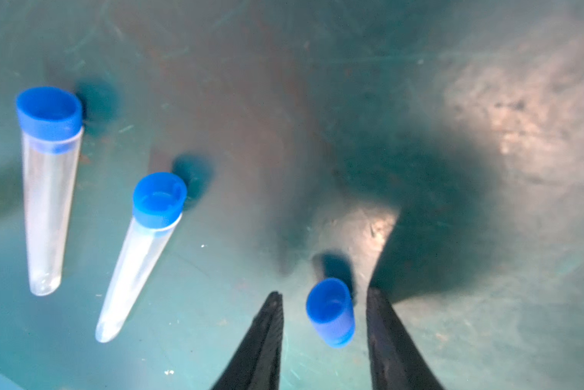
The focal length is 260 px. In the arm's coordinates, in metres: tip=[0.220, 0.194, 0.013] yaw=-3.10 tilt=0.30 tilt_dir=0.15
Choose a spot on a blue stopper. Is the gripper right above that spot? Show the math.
Blue stopper: pixel (330, 311)
Going straight down, the gripper lands at: (320, 309)
Gap right in the picture ≈ 0.004 m
Gap up in the picture ≈ 0.006 m
Picture right, in the arm's axes = (cos(yaw), sin(yaw)) = (cos(-3.10), sin(-3.10)) = (-0.999, -0.042)
Picture up, in the arm's axes = (-sin(yaw), cos(yaw)) = (0.042, -0.999)
Move = gap right × picture right + gap up × picture up = 0.004 × (-0.999, -0.042) + 0.006 × (0.042, -0.999) = (-0.004, -0.006) m
Target = tip + move = (0.220, 0.194) + (-0.004, -0.006) = (0.216, 0.188) m
Distance to move = √((-0.004)² + (-0.006)²) = 0.007 m
Lined up (within 0.02 m)? 0.007 < 0.02, so yes
